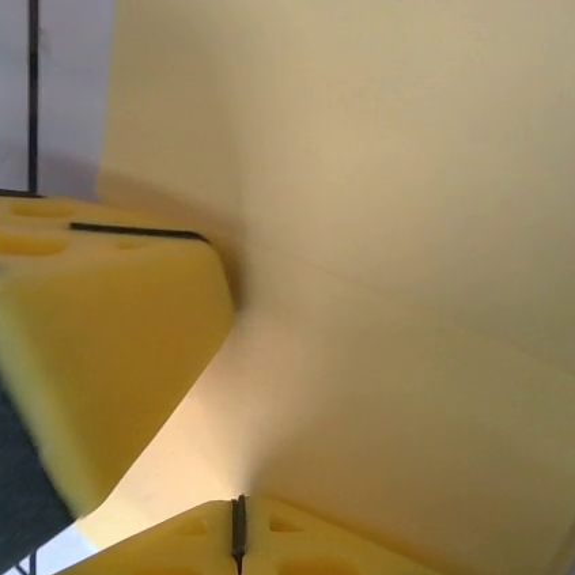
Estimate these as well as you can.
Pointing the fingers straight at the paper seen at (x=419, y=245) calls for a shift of 1in to the right and 2in up.
